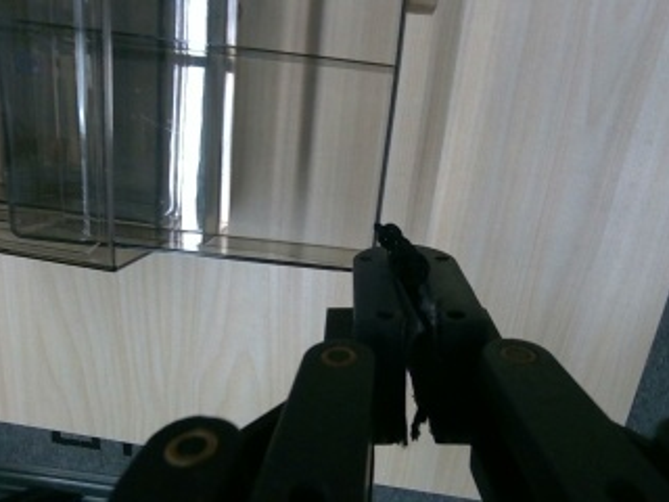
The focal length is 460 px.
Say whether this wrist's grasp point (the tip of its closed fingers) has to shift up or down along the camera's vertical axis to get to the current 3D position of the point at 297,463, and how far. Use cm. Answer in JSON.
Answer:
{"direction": "down", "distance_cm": 1.7}

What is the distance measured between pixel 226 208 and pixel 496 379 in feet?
0.740

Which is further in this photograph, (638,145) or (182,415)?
(182,415)

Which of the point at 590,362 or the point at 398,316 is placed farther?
the point at 590,362

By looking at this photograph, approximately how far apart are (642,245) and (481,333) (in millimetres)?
220

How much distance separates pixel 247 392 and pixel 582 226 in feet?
0.754

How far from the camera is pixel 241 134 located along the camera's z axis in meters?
0.256

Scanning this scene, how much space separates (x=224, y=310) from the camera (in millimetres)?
289

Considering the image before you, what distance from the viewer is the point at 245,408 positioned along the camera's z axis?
30.7cm

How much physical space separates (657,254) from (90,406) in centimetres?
37.5

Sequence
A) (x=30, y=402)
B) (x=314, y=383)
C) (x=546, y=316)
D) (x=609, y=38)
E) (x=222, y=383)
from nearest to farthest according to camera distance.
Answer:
1. (x=314, y=383)
2. (x=609, y=38)
3. (x=546, y=316)
4. (x=222, y=383)
5. (x=30, y=402)

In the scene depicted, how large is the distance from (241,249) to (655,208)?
0.235m

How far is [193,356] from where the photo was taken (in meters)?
0.301

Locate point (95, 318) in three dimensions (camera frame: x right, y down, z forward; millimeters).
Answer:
(-155, 44, 304)

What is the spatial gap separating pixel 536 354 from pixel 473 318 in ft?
0.040

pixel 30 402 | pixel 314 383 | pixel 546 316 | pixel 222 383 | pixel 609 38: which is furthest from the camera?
pixel 30 402

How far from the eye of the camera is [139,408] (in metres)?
0.319

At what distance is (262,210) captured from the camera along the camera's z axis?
0.875 feet

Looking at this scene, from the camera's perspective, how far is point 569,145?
0.233 m

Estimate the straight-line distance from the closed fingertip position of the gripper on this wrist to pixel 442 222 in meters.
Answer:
0.150

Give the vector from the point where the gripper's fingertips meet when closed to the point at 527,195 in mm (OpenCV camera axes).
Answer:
(89, -38, 130)

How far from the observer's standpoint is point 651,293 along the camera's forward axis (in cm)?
24.8

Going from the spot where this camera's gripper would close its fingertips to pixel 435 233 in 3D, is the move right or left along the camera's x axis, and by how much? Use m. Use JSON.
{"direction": "right", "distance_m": 0.041}

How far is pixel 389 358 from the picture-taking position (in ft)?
0.261

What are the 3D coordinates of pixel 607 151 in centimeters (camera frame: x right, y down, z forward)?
(14.5, -5.3, 23.1)

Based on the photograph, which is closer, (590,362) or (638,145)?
(638,145)

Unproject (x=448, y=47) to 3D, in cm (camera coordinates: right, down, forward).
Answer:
(5.8, -10.4, 22.8)
